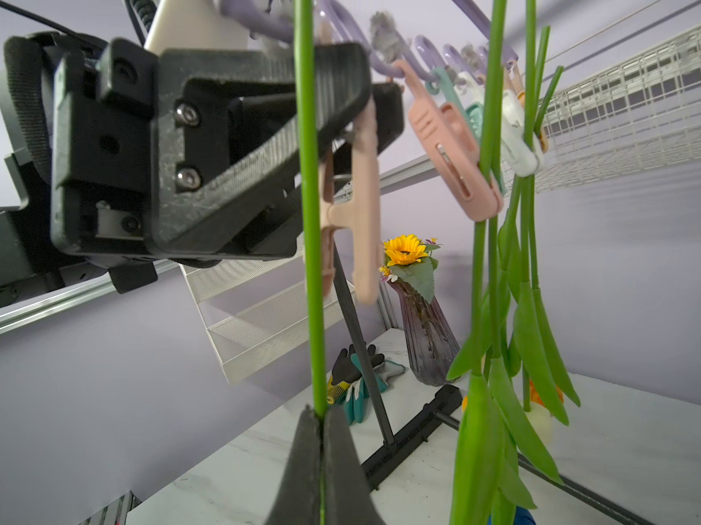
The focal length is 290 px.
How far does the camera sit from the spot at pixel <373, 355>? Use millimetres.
761 mm.
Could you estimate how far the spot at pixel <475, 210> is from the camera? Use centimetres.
13 cm.
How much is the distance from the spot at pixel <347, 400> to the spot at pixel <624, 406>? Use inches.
16 in.
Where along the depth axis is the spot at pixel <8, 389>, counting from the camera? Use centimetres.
47 cm.
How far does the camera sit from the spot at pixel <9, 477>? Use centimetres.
47 cm.
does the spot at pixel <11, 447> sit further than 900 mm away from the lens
No.
